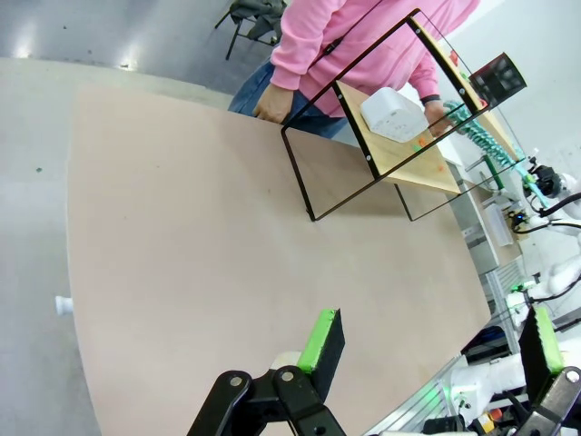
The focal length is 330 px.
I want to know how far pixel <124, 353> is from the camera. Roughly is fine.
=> Roughly 317 millimetres.
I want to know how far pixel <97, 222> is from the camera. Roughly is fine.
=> Roughly 365 millimetres.
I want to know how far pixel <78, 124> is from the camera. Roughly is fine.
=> Roughly 391 millimetres.
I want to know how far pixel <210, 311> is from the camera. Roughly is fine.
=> Roughly 455 millimetres.
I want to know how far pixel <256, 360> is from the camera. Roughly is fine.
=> Roughly 479 millimetres.
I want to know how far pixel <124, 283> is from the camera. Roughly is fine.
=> Roughly 362 millimetres.
